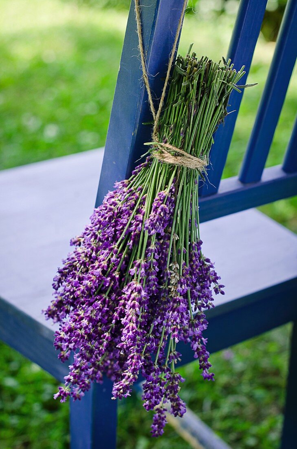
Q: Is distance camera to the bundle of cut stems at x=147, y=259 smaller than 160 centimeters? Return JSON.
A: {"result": true}
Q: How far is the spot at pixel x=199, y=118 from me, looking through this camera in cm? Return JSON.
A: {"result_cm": 63.4}
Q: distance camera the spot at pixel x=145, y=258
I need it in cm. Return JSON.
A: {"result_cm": 65.2}
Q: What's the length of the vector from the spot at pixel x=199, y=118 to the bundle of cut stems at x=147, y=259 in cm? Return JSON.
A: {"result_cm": 11.6}
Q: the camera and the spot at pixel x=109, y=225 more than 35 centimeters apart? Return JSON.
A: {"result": true}
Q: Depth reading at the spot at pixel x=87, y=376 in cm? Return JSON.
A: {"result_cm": 70.0}
